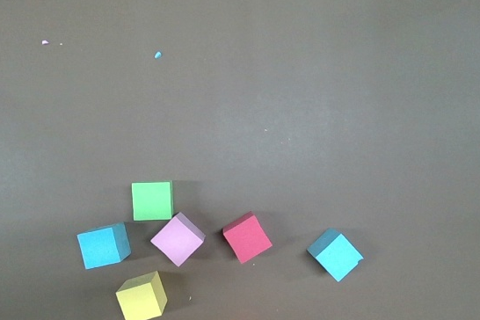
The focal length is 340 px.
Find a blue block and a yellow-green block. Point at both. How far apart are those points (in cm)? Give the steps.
Blue block: at (105, 246), depth: about 54.1 cm
Yellow-green block: at (142, 299), depth: about 55.3 cm
Difference across the image: about 10.3 cm
Depth difference = 55.3 - 54.1 = 1.2 cm
Straight-line distance = sqrt(difference across the image^2 + depth difference^2) = sqrt(10.3^2 + 1.2^2) = 10.4 cm
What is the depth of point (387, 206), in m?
0.614
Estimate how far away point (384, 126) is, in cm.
59.7
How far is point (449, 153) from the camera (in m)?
0.606
